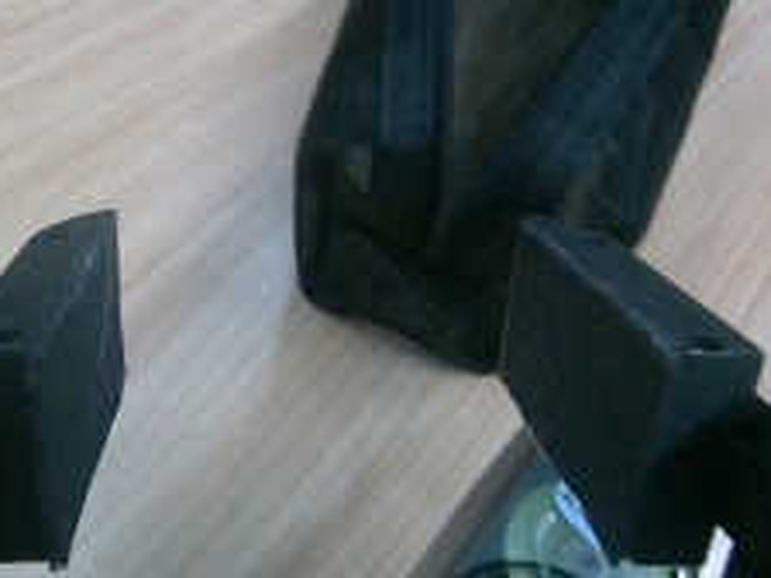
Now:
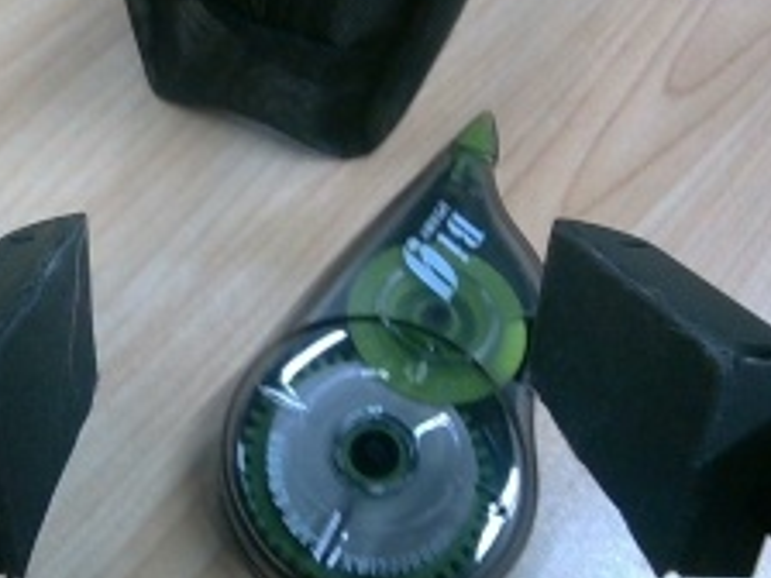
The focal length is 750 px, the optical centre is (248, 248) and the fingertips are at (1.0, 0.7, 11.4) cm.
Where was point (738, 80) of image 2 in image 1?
out of view
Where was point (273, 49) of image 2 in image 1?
[424, 283]
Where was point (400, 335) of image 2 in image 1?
out of view
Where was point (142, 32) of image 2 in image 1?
[304, 249]
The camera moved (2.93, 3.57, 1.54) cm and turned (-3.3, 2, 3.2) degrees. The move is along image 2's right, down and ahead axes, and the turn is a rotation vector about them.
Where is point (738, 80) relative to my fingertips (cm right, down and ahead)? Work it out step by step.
In image 1: out of view, so can't triangulate
Estimated depth ≈ 18.0 cm
Right of the camera ≈ 11.9 cm
Down from the camera ≈ -4.1 cm
From the fingertips = (right, down, depth) − fingertips = (11.9, -4.1, 18.0) − (1.0, 0.7, 11.4) = (10.9, -4.8, 6.6) cm
Between the fingers? no
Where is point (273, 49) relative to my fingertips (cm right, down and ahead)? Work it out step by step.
In image 1: (424, 283)
Lens distortion: small
Without the rotation = (424, 283) rotated by (3.3, -2, -3.2) degrees = (397, 231)
Shift in y = 231 − 49 = 182 px
Pixels from centre = 231 − 248 = -17 px
Depth = (focal length × move down − pixels from centre × move ahead) / shift = (750 × 3.57 − (-17) × 1.54) / 182 = (2677.5 − (-26.18)) / 182 = 2703.68 / 182 = 14.9 cm
Right of the camera = (x − centre x) × depth / focal length = (273 − 248) × 14.9 / 750 = 0.5 cm
Down from the camera = (y − centre y) × depth / focal length = (49 − 248) × 14.9 / 750 = -4.0 cm
From the fingertips = (right, down, depth) − fingertips = (0.5, -4.0, 14.9) − (1.0, 0.7, 11.4) = (-0.5, -4.7, 3.5) cm
Between the fingers? no
